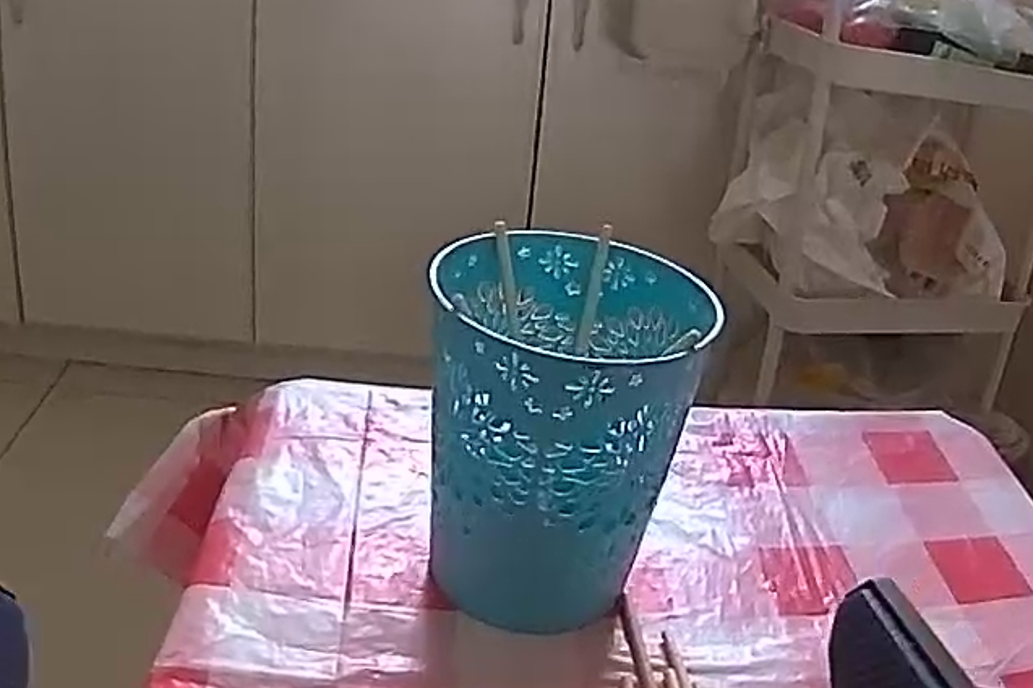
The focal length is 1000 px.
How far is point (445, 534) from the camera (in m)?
0.460
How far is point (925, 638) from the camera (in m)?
0.092
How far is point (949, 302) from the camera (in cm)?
106.3
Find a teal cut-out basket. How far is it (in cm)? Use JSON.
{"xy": [552, 443], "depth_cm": 39.8}
